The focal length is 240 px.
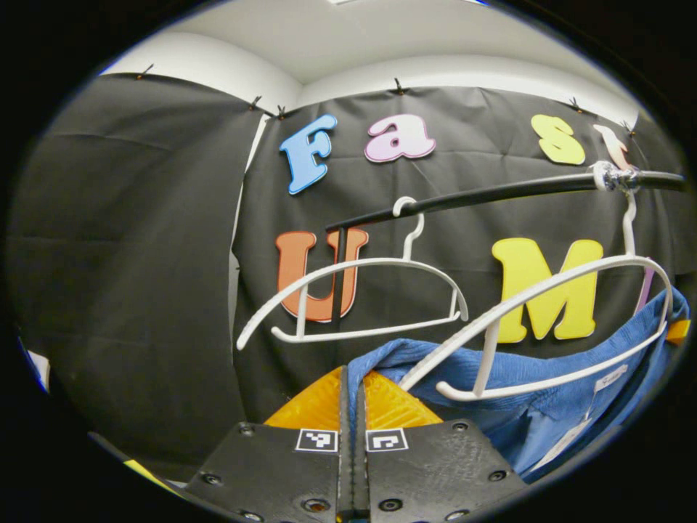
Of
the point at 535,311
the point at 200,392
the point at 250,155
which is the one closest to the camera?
the point at 535,311

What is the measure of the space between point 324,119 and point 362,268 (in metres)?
0.618

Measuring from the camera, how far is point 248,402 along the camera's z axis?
2.245 ft

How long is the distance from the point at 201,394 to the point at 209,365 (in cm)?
14.0

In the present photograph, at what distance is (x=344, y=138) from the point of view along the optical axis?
65.9 centimetres

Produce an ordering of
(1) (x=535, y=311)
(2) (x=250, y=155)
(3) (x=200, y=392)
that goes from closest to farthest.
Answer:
(1) (x=535, y=311) < (3) (x=200, y=392) < (2) (x=250, y=155)

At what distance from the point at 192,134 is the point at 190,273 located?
21.94 inches

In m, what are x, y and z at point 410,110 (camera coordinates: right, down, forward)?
(0.198, -0.563, 0.589)

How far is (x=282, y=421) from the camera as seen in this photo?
0.073 meters

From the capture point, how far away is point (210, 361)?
60.6 cm

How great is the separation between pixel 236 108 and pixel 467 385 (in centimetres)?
111.9

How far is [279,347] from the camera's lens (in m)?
0.661

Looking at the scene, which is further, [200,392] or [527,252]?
[200,392]

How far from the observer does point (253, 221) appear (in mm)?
730

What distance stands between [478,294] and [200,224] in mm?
829

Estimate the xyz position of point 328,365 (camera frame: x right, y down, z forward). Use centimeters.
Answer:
(-5.9, 33.7, 59.9)

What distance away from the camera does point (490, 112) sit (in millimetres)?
486

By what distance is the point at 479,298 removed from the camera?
48.8 cm

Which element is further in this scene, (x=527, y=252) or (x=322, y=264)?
(x=322, y=264)

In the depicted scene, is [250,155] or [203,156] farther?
[250,155]

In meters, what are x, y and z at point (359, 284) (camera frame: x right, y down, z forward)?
(0.027, 0.067, 0.598)

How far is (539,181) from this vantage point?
0.130 m

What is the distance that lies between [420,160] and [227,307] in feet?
2.565
